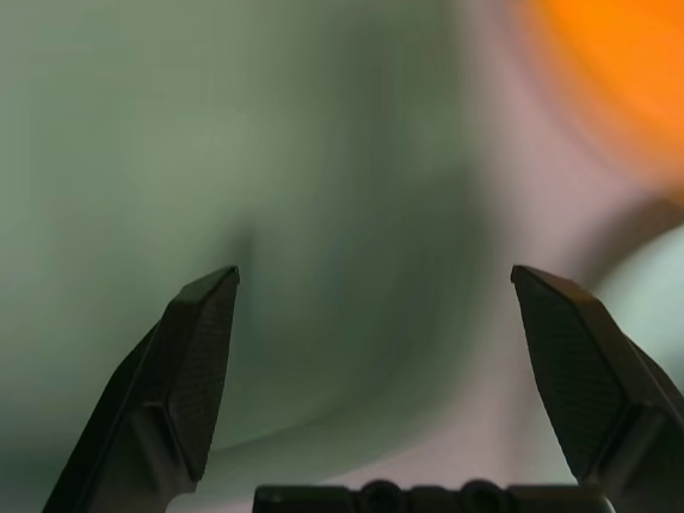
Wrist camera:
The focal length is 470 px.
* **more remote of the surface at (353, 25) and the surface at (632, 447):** surface at (353, 25)
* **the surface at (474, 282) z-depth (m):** 0.176
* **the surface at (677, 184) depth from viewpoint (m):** 0.189
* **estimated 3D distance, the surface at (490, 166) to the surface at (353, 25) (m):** 0.076
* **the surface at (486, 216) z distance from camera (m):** 0.179
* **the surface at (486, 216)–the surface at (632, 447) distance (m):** 0.111
